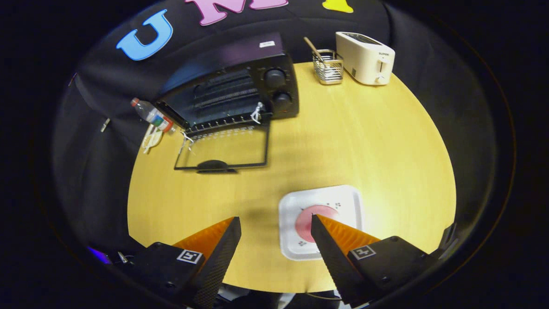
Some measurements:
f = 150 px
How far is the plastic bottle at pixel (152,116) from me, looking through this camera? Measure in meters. 0.364 meters from the camera.
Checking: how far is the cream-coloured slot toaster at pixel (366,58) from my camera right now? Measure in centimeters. The cream-coloured slot toaster at pixel (366,58) sits about 25.8 centimeters away.
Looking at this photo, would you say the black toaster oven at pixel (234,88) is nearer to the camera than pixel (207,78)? no
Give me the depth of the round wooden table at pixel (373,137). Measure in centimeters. It's roughly 29.1 centimeters from the lens.
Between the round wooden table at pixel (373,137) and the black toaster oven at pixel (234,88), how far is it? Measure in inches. Estimated: 16.3 inches.
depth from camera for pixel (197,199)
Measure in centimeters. It's roughly 34.2 centimeters from the lens.
